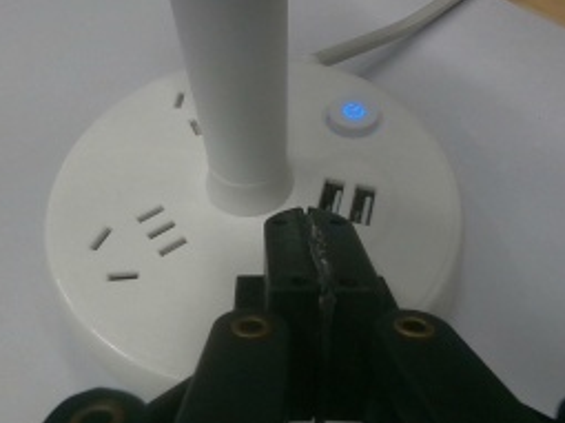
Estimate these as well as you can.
1. How far does point (x=546, y=357) lie from the point of view of this shot? [meters]
~0.138 m
2. From this vantage point, how far off is point (x=129, y=215)? [meters]
~0.128 m
3. How far into the scene is point (x=49, y=98), counting from the camera? [meters]
~0.202 m
4. Do you think point (x=278, y=331) or point (x=402, y=78) is closer to the camera?
point (x=278, y=331)
5. In three-dimensional space, how far apart are point (x=49, y=98) and point (x=193, y=333)? [meters]
~0.145 m
